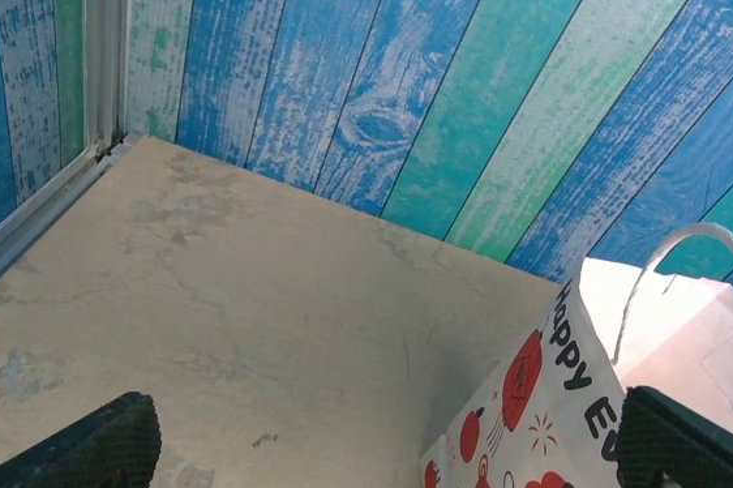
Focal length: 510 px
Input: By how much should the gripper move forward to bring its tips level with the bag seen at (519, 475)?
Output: 4.6 inches.
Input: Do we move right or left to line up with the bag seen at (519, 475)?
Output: Right.
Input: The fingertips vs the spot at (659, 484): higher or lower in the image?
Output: Higher.
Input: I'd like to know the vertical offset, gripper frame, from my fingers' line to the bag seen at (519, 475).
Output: Down: 6.5 inches.
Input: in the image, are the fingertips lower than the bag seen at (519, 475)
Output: No.
